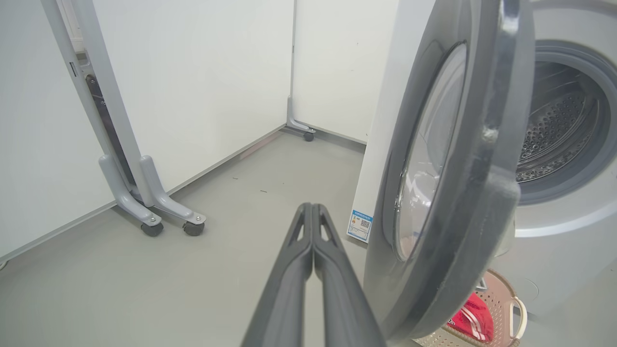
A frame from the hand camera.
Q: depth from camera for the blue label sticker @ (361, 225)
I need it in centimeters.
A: The blue label sticker @ (361, 225) sits about 72 centimeters away.
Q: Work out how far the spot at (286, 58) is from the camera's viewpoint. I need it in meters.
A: I'd say 1.08 meters.
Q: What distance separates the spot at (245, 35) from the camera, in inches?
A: Depth: 33 inches.
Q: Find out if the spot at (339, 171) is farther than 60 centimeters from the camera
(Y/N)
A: Y
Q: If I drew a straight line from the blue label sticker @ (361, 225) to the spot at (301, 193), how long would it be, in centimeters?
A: Around 28 centimeters, point to point.
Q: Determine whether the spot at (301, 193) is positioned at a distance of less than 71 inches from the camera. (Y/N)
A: Y
